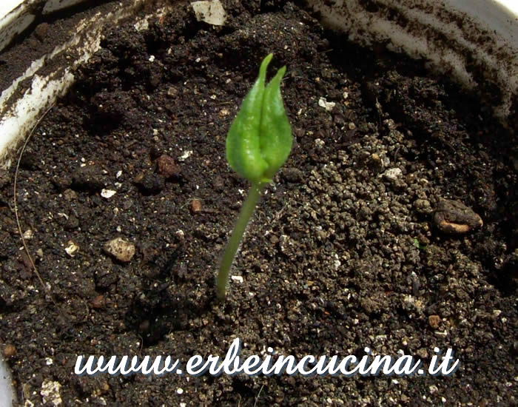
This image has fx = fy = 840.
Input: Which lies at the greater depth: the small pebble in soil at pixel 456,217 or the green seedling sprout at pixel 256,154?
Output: small pebble in soil
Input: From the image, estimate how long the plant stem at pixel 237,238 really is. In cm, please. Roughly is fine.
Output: 2
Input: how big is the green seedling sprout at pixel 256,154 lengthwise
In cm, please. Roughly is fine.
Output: 3
